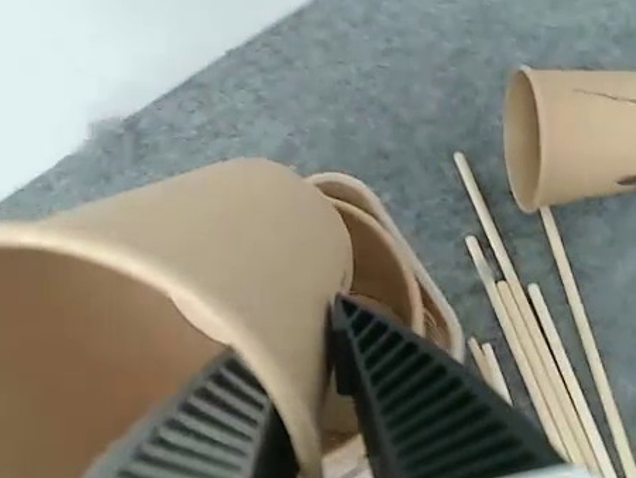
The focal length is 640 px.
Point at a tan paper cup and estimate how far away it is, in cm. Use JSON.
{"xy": [585, 135], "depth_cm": 28.9}
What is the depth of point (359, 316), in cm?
12.1
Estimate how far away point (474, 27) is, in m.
0.40
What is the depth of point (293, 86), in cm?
40.2
